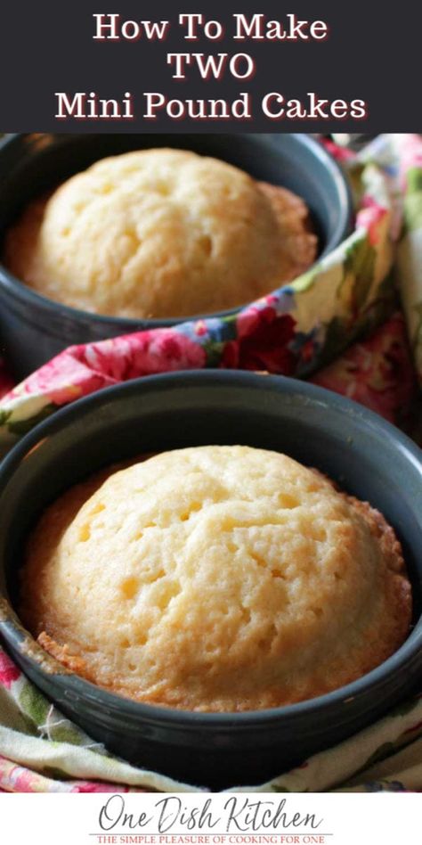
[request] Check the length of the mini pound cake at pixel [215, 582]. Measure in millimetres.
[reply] around 108 millimetres
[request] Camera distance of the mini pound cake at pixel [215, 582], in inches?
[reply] Roughly 19.1 inches from the viewpoint.
